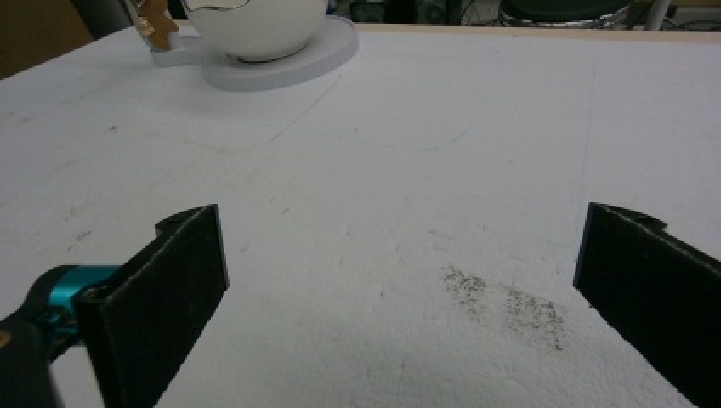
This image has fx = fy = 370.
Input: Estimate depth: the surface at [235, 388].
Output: That's 14.3 cm.
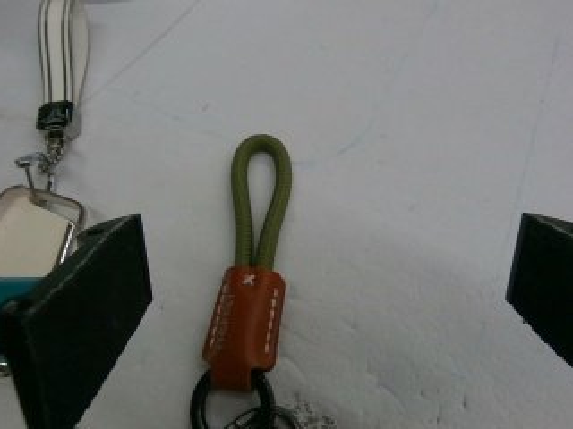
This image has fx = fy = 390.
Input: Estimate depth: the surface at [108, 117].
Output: That's 18.8 cm.
